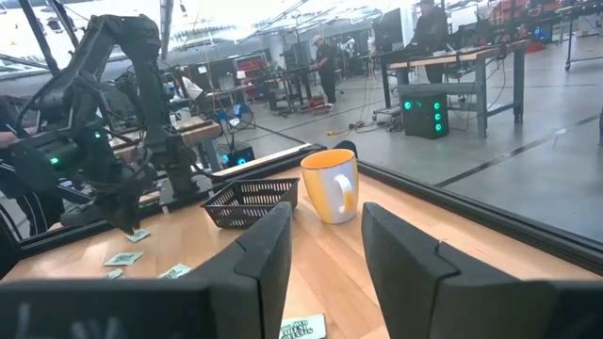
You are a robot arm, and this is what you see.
Point (556, 149) is how far from the camera? Report lengths in meters. Use a full sentence.

Measured from the camera, point (556, 149) is 2.37 m away.

point (299, 24) or point (322, 146) nearer to camera
Use a full sentence.

Of point (299, 24) and point (322, 146), the lower depth value goes to point (322, 146).

Looking at this photo, what's the depth of point (282, 36)? Report lengths in meters. Use a full sentence.

Point (282, 36) sits 4.54 m from the camera.

Say whether point (338, 70) sits closer to the lens than point (523, 72) does.

Nope

